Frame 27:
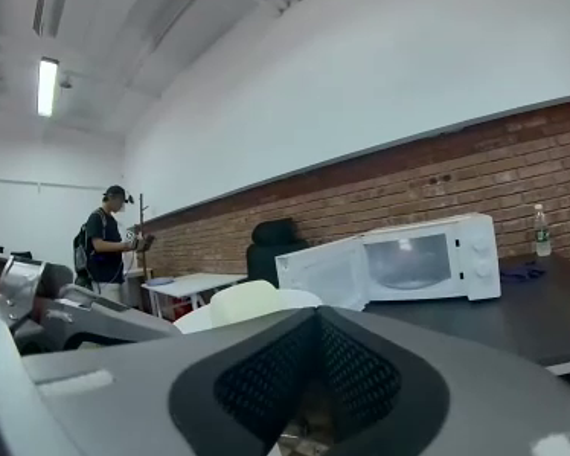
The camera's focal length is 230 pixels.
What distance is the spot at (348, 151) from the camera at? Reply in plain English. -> I'd estimate 117 cm.
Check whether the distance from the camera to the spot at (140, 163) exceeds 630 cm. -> No.
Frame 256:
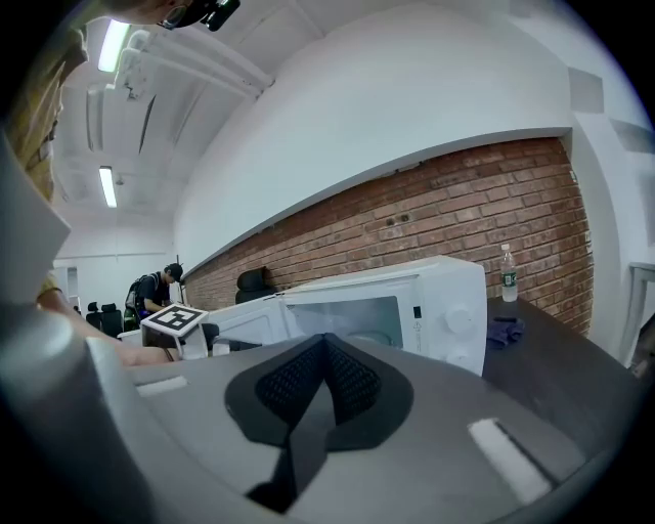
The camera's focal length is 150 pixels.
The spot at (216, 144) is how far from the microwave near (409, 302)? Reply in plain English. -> Best guess: 254 cm.
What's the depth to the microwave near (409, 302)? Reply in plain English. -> Close to 25 cm.
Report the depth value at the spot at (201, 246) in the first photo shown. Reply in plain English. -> That's 241 cm.
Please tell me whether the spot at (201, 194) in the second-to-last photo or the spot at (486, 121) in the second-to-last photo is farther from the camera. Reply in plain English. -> Farther: the spot at (201, 194) in the second-to-last photo
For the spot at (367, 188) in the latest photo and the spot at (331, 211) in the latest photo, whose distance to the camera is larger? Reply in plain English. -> That's the spot at (331, 211) in the latest photo.
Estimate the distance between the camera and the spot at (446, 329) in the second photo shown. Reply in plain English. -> Its depth is about 19 cm.
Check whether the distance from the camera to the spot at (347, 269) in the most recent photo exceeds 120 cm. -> No.
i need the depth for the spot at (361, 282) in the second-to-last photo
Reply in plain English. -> I'd estimate 77 cm.
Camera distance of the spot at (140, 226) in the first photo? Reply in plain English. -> Roughly 333 cm from the viewpoint.
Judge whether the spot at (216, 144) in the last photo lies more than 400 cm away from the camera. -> No.
